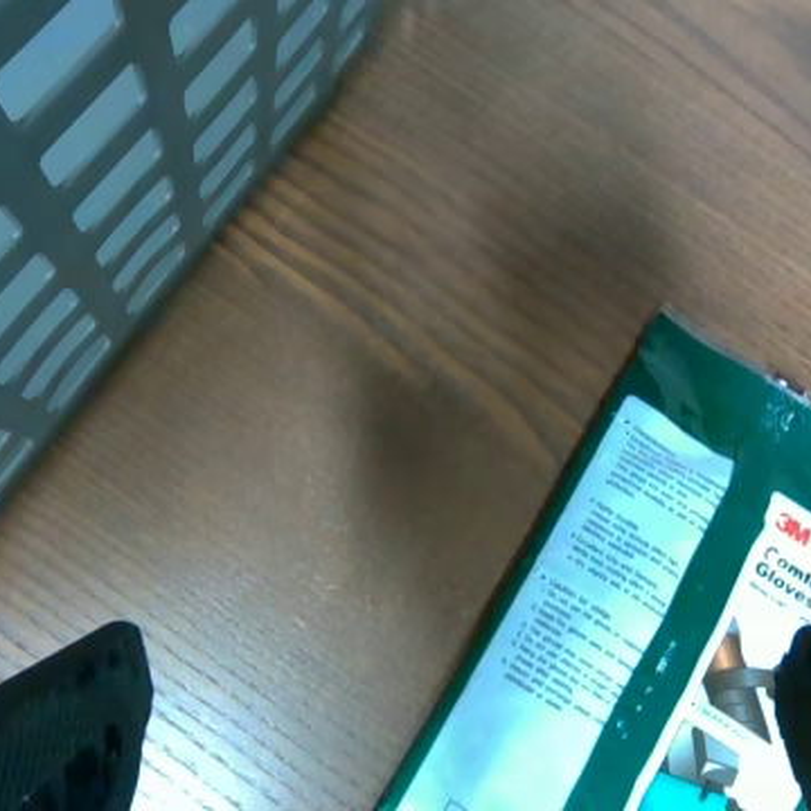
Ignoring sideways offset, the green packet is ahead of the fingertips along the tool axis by 16 centimeters.
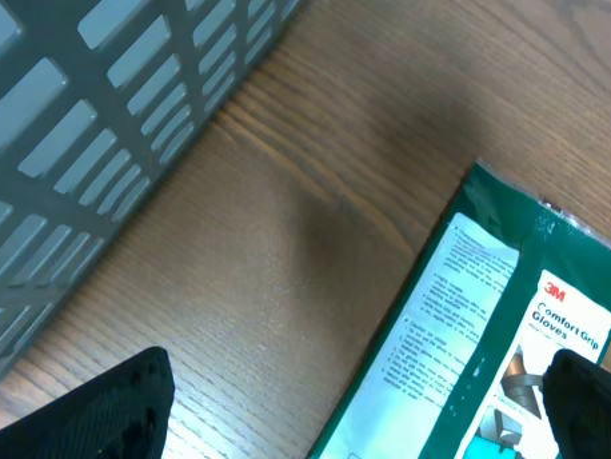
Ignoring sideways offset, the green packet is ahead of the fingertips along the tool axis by 16 centimeters.
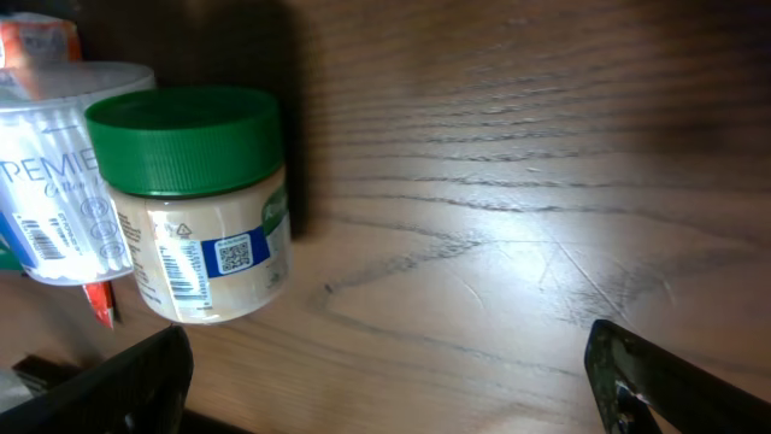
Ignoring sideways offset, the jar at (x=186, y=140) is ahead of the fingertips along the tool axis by 5 centimeters.
